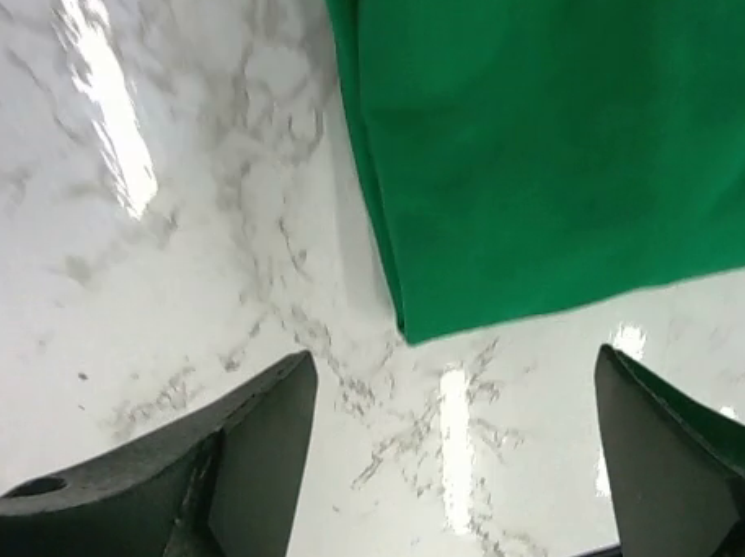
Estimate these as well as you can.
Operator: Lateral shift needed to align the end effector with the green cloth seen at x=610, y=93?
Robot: Right by 4.5cm
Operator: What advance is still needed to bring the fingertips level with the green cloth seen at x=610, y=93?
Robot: About 7.6cm
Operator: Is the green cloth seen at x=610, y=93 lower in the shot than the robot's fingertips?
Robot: No
